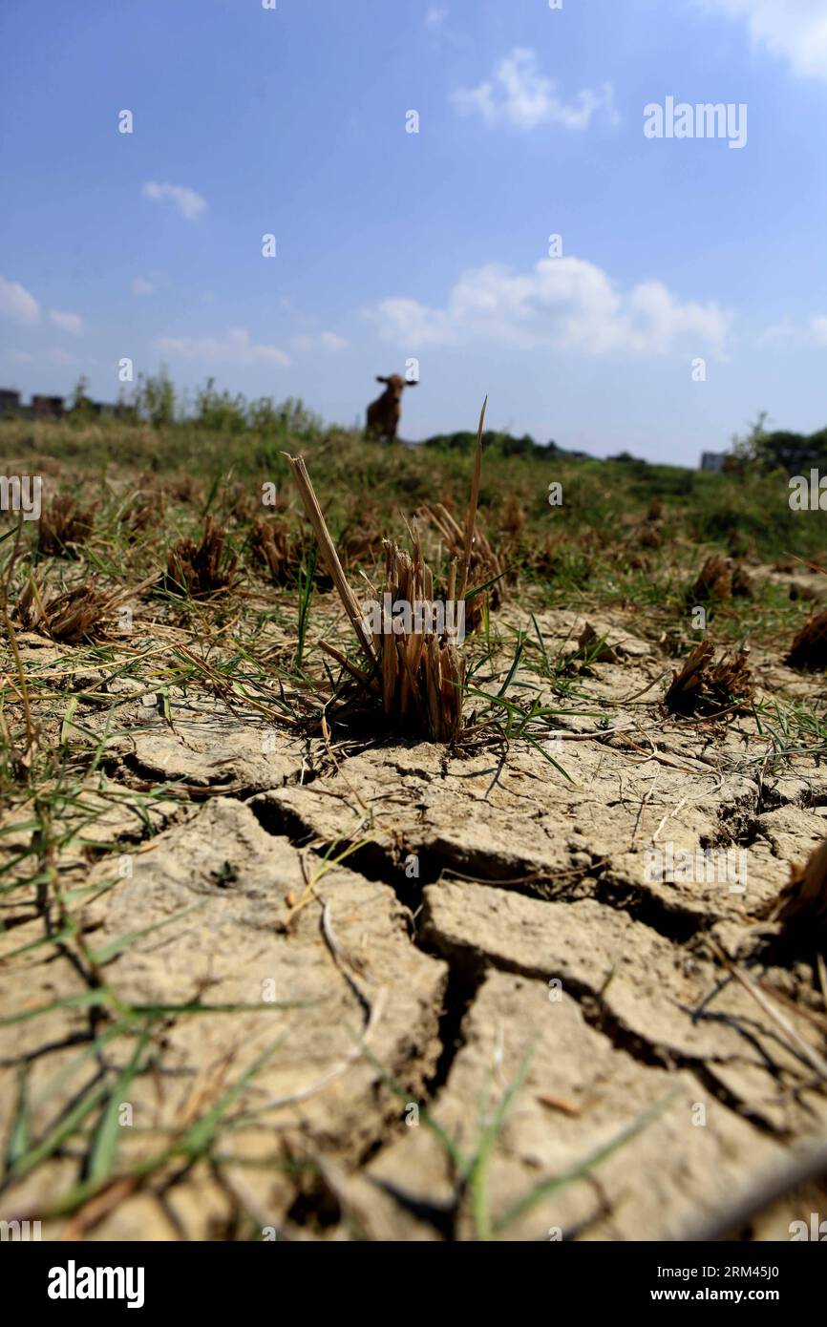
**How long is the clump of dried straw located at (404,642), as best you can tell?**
about 27.3 centimeters

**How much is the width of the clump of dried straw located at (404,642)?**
about 12.0 centimeters

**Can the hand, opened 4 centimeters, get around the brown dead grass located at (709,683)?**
no

